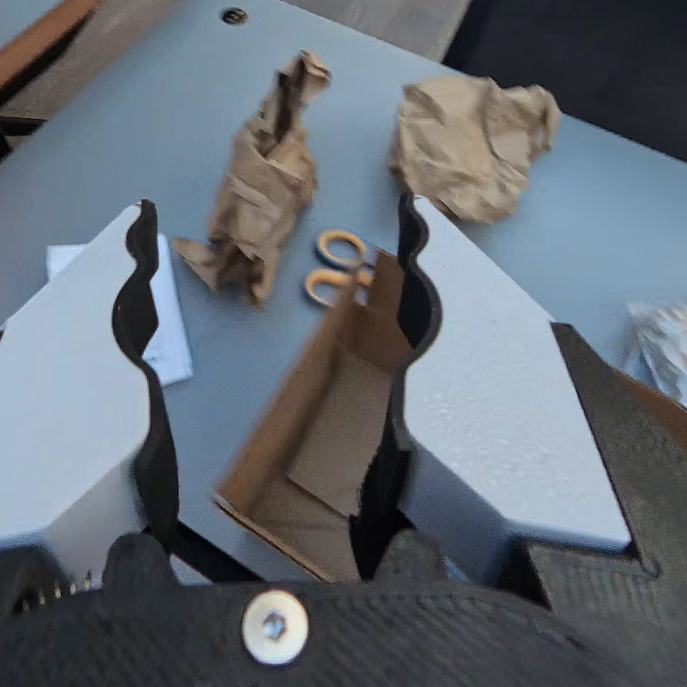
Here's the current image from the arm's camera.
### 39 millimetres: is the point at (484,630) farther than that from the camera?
Yep

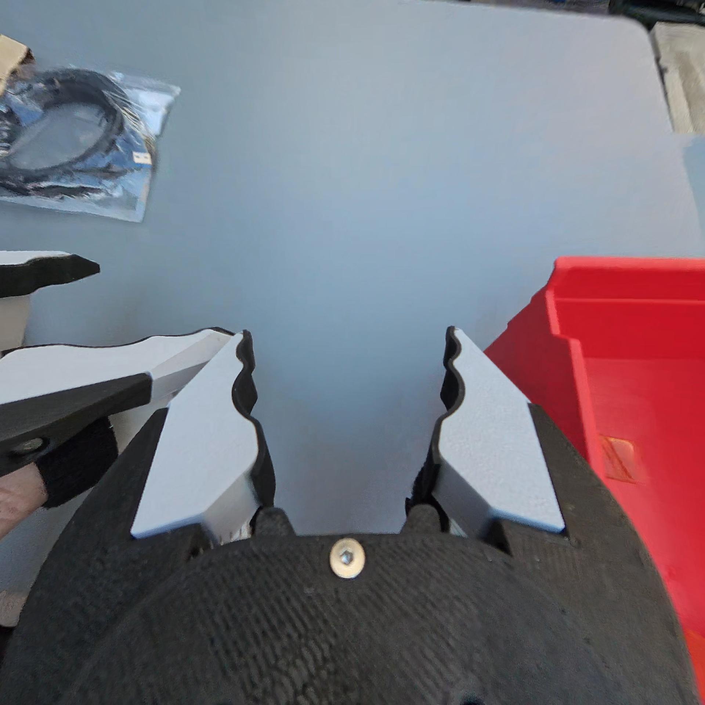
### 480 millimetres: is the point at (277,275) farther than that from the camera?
Nope

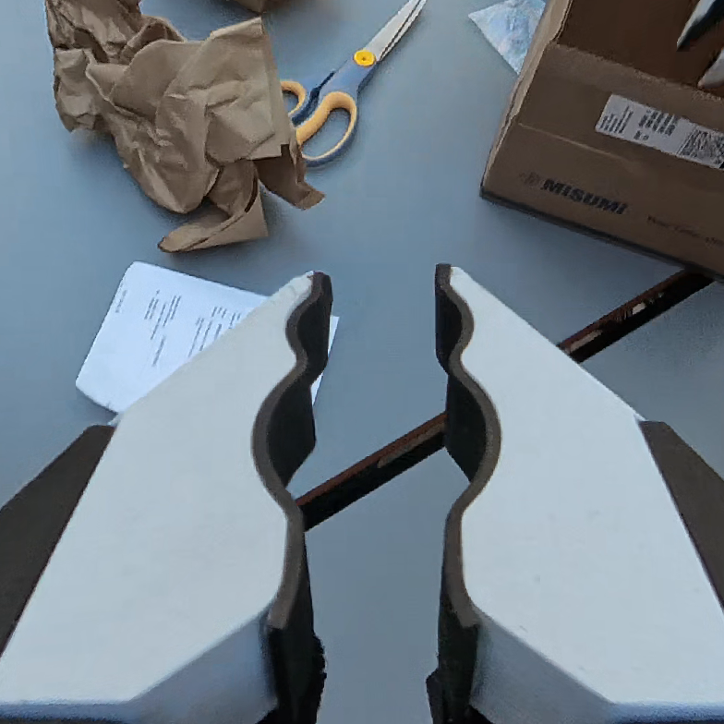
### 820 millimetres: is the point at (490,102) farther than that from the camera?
Nope

